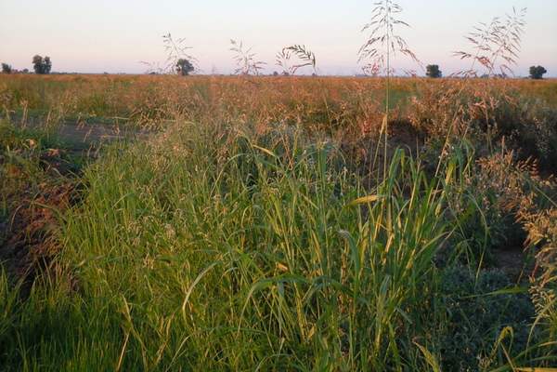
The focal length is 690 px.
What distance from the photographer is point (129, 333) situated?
3.93 m

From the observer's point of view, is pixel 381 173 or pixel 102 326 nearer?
pixel 102 326

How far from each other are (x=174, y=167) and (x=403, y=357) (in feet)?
8.08

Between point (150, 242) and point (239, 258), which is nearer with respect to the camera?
point (239, 258)

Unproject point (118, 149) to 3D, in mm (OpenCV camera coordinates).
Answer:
(-1541, -353, 6625)

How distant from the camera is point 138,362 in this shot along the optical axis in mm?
3846

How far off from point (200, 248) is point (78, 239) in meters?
1.45

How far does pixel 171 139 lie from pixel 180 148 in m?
0.44

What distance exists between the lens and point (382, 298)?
118 inches

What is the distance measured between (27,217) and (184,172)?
1603 mm

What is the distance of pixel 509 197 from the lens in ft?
15.3

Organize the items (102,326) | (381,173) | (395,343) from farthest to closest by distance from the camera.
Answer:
(381,173) → (102,326) → (395,343)

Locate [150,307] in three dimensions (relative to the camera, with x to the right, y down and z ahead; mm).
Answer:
(-727, 690, 3920)

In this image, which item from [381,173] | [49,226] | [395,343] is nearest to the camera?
[395,343]

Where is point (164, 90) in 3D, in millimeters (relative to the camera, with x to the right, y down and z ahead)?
(-1135, -949, 6871)

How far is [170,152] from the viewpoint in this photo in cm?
559

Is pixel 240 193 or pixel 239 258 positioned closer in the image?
pixel 239 258

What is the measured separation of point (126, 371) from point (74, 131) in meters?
6.00

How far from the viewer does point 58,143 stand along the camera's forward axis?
736 centimetres

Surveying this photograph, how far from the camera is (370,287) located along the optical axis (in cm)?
332

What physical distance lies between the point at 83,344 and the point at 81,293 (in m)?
0.79

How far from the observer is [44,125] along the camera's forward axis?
823cm

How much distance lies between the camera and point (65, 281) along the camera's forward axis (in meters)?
4.79
